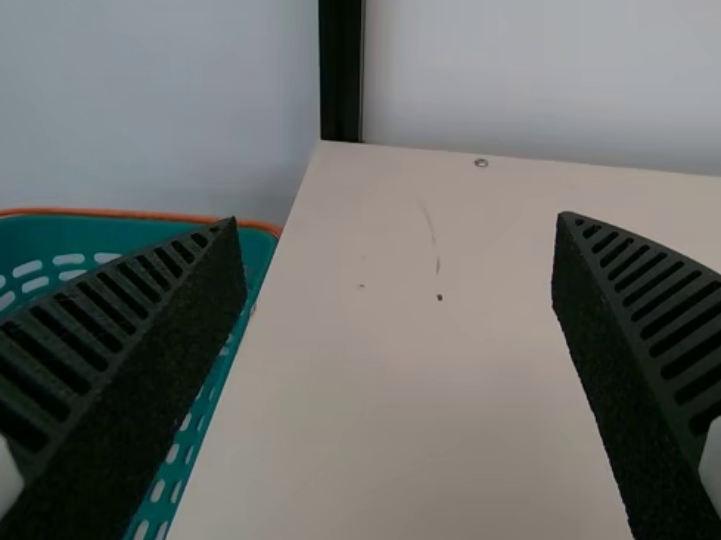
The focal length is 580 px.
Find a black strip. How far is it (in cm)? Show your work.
Position in the image: (339, 6)
Edge pixels: (319, 9), (363, 9)
Size in the image = 363 - 319 = 44 px
True size ≈ 3.8 cm
Depth = focal length * true size / size in the image = 580 * 3.8 / 44 = 50.1 cm
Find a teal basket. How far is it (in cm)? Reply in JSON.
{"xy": [18, 254], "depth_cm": 51.9}
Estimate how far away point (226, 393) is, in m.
0.331
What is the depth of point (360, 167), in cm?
54.3
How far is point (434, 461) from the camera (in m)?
0.313
